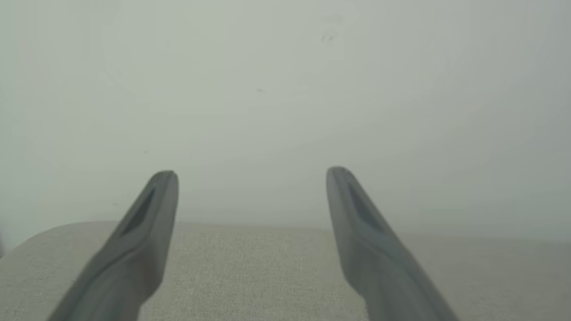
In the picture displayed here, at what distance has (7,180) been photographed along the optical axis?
701 millimetres

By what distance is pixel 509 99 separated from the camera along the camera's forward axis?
62.3cm

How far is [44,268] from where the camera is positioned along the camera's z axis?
16.37 inches

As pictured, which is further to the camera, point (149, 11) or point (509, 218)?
point (509, 218)

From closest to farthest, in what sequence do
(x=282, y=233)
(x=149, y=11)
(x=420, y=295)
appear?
(x=420, y=295), (x=282, y=233), (x=149, y=11)

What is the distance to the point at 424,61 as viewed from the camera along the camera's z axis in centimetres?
60.3

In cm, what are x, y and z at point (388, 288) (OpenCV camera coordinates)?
(1.8, 2.3, 6.8)

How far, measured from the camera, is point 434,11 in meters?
0.577

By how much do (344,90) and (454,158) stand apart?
22.8 centimetres

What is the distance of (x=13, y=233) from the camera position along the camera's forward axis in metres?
0.748

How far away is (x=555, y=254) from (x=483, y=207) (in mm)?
221

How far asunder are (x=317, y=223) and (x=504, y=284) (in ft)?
1.145

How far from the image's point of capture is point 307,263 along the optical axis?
0.432 metres

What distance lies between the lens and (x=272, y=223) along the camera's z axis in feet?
2.330

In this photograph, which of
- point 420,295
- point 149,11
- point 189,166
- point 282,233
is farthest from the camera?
point 189,166

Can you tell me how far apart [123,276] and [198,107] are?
0.590m

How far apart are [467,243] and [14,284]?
533 millimetres

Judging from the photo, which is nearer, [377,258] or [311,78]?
[377,258]

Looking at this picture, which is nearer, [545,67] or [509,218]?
[545,67]

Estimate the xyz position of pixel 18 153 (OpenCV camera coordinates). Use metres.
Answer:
(-0.500, -0.013, 0.680)

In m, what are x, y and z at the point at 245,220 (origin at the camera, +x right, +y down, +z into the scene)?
(-0.076, 0.112, 0.713)

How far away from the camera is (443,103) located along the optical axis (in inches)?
24.69

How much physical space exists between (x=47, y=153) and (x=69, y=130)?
0.228 feet
